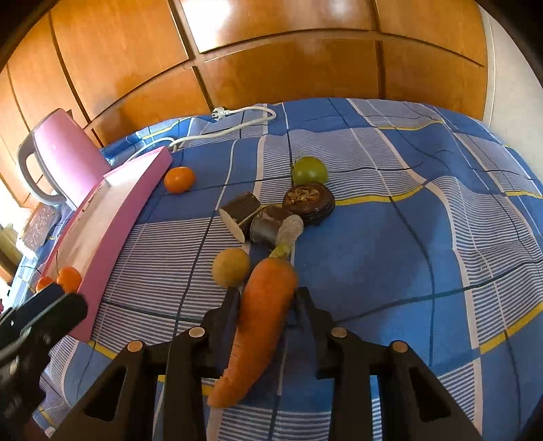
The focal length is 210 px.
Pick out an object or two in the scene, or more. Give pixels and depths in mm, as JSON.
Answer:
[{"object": "green fruit", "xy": [310, 170], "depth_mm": 177}, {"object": "orange carrot", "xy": [265, 312], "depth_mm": 103}, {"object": "small yellow fruit", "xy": [231, 266], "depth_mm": 136}, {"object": "dark round fruit", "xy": [309, 198], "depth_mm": 156}]

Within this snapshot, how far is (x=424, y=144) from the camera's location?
20.2 cm

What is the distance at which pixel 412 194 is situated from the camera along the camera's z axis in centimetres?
15.6

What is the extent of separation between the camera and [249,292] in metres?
0.112

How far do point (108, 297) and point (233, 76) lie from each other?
443 mm

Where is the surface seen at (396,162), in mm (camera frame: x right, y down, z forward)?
(147, -84, 194)

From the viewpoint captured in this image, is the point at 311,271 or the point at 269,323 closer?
the point at 269,323

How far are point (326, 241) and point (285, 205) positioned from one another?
42 mm

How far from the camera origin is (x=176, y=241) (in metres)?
0.187

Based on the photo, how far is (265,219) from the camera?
14.2cm

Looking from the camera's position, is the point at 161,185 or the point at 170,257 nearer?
the point at 170,257

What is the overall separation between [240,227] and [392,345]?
0.119 meters

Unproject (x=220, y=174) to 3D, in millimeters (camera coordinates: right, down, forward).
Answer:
(-57, -75, 243)

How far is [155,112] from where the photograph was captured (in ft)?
1.286

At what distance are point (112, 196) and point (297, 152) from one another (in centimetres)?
32.3

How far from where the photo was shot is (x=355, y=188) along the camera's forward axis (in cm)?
18.1

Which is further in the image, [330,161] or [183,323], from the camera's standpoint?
[330,161]

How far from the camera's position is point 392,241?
0.135 meters
